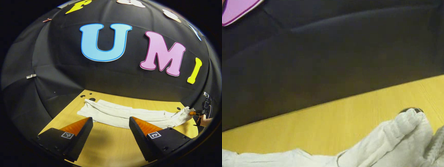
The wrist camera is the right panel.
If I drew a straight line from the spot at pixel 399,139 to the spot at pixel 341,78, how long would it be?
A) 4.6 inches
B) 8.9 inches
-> B) 8.9 inches
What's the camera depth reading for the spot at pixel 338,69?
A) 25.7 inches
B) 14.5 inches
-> B) 14.5 inches
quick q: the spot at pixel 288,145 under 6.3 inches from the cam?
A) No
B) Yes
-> A) No
